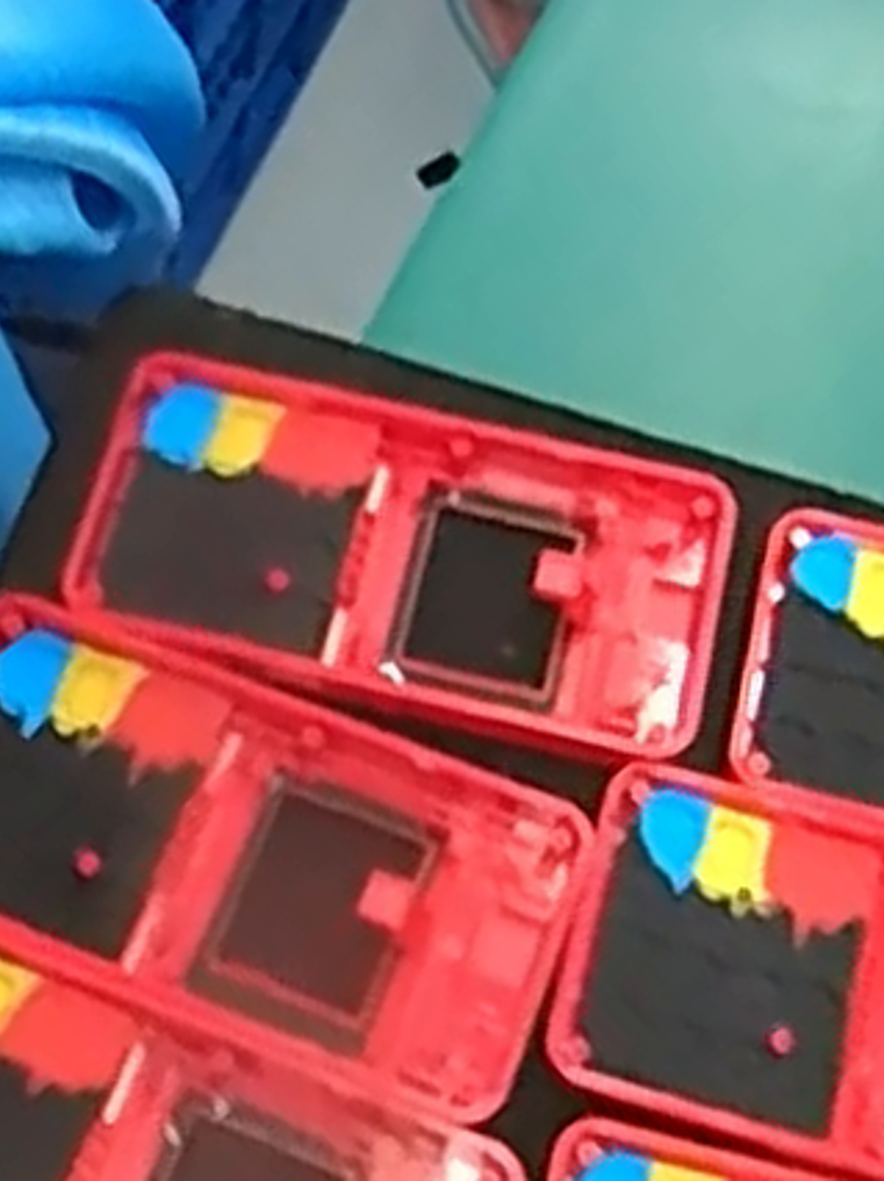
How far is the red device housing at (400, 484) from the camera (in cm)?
39.4
